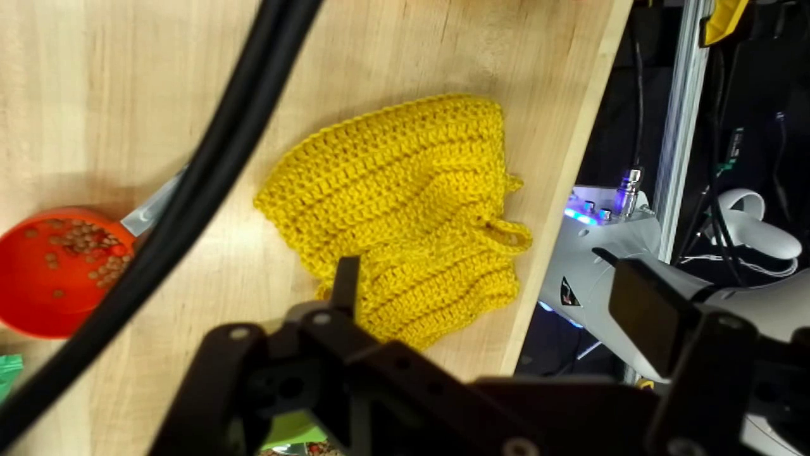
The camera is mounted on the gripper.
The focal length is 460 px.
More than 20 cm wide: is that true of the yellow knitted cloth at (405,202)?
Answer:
no
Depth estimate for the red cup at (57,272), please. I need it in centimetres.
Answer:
The camera is 28.9 cm from the red cup at (57,272).
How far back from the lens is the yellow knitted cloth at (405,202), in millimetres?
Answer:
About 313 mm from the camera.
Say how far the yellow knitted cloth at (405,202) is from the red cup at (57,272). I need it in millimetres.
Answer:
About 222 mm.
